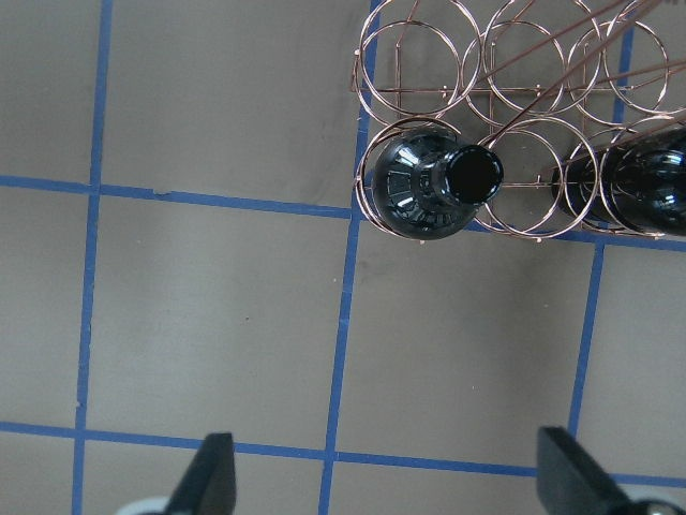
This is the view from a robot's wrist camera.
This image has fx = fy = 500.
- Is the basket seen at x=429, y=42 beyond where the jaws end up after a 0.2 m advance along their pointing direction?
a. Yes b. No
- a
- How far across, left or right, is the basket seen at x=429, y=42 from the jaws?
a. left by 0.064 m b. right by 0.064 m
- b
- which way in the cam pic up or down so the jaws face the basket seen at x=429, y=42
a. down b. up
- b
